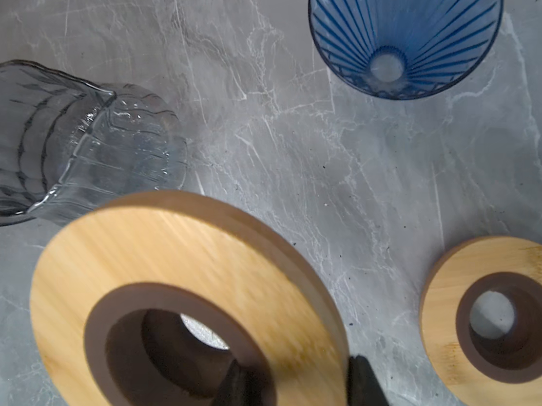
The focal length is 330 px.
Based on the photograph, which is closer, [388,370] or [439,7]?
[439,7]

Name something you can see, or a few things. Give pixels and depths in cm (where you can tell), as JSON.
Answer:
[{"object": "blue ribbed dripper", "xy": [406, 2], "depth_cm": 19.1}, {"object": "smaller wooden ring", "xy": [510, 328]}, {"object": "large wooden ring", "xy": [176, 288]}]

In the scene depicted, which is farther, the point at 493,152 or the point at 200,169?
the point at 200,169

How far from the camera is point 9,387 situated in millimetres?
294

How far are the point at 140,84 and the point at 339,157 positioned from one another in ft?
0.563

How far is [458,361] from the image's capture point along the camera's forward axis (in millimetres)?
189

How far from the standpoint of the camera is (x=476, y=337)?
7.84 inches

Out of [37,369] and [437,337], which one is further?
[37,369]

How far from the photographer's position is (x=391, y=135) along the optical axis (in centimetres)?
22.8

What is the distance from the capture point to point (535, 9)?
0.207 m

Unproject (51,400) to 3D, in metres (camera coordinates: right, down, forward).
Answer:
(-0.167, 0.143, 0.284)

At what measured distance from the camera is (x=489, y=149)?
8.33 inches

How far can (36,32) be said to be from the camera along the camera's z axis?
0.994 feet

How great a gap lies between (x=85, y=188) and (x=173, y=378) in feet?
0.390

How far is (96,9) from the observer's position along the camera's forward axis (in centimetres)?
29.0

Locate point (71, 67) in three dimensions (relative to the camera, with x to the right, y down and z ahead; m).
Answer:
(-0.165, -0.108, 0.293)

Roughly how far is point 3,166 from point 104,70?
4.29 inches

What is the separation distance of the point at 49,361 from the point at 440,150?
232mm
